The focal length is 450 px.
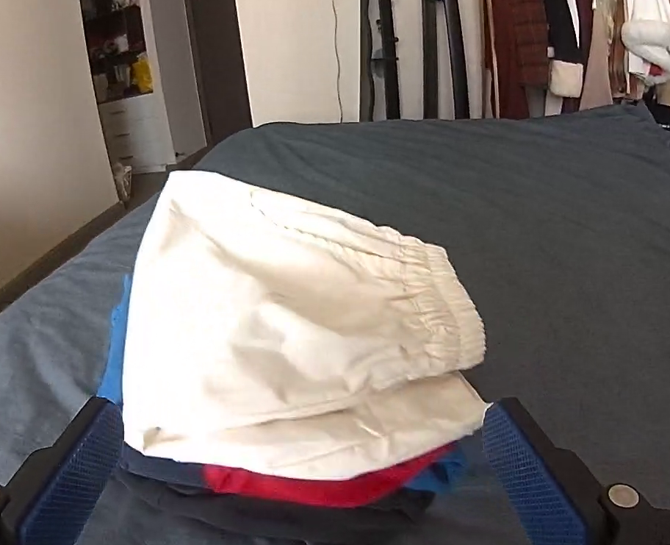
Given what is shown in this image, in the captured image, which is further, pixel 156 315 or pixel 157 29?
pixel 157 29

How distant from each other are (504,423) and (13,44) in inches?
95.87

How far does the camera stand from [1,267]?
5.530 ft

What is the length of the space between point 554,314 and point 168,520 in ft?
1.46

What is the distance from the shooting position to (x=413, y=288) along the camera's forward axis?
0.28 m

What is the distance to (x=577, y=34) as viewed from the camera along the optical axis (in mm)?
1192

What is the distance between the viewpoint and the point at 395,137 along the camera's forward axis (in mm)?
1234

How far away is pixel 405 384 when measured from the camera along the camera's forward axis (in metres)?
0.24

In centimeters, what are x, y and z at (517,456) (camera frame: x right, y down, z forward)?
(4.2, 4.1, 9.1)

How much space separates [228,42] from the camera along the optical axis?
3107mm

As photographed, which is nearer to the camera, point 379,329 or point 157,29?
point 379,329

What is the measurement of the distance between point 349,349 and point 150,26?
337.5 cm

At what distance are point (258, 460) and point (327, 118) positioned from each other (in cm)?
186.1

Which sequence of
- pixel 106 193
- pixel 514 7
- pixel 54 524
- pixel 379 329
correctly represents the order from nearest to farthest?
pixel 54 524 → pixel 379 329 → pixel 514 7 → pixel 106 193

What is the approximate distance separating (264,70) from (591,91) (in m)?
1.38

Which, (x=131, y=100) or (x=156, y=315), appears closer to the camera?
(x=156, y=315)

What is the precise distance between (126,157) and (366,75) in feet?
7.97

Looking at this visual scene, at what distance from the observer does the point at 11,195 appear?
1712 millimetres

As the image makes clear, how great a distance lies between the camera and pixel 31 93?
1754mm

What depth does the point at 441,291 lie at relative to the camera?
0.28 meters

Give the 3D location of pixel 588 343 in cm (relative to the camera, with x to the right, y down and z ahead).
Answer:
(27.6, 7.5, 43.2)

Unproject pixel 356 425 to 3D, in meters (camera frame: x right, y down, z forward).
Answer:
(0.012, 0.078, 0.224)

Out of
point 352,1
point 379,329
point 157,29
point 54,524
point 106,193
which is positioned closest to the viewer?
point 54,524
